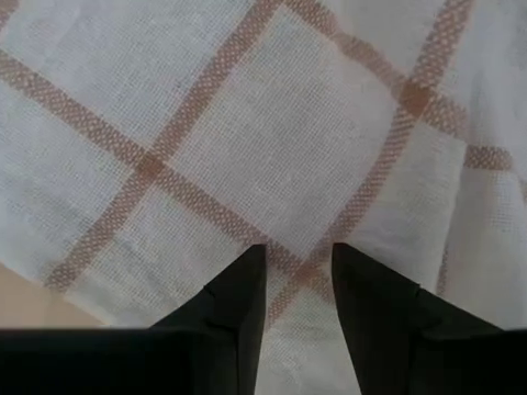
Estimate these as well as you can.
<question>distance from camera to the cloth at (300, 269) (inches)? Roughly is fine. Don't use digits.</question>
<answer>Four inches.</answer>
